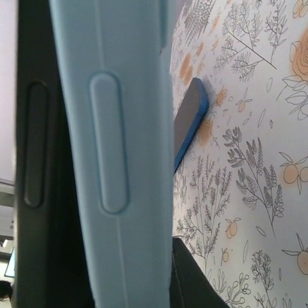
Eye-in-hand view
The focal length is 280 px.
in the picture how much farther away the surface at (x=264, y=145) is than the surface at (x=204, y=286)
Answer in cm. Leave out the unit.
Answer:
12.4
in the picture how much farther away the surface at (x=226, y=74) is than the surface at (x=226, y=231)
Answer in cm. Leave out the unit.
Answer:
7.2
in the picture how much farther away the surface at (x=219, y=65) is than the surface at (x=210, y=245)
Answer in cm. Leave out the unit.
Answer:
8.1
The surface at (x=303, y=75) is how far from the camera (cm)? Leave out the unit.
Answer:
16.6
